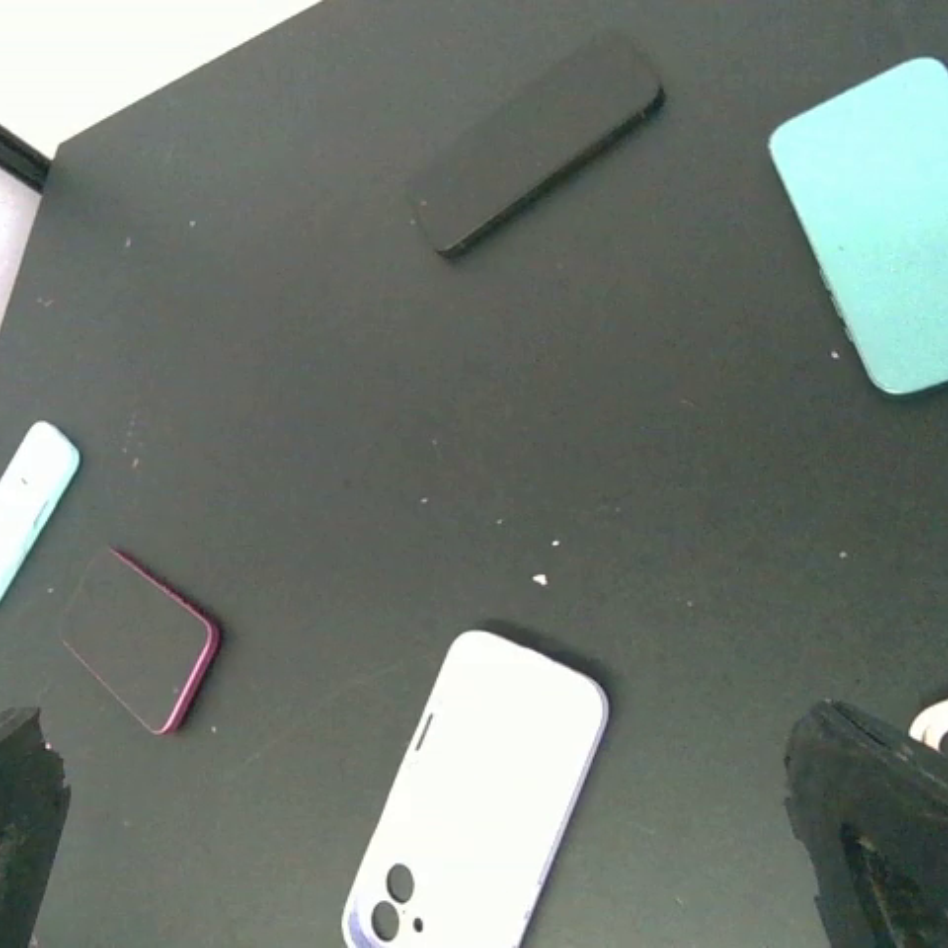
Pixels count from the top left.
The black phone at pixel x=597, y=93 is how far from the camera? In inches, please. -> approximately 16.6 in
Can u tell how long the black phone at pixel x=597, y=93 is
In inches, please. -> approximately 5.9 in
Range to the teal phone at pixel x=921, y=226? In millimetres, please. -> approximately 305 mm
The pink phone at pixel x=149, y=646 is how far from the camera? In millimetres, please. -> approximately 474 mm
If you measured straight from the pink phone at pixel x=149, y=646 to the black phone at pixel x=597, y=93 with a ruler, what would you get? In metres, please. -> approximately 0.414 m
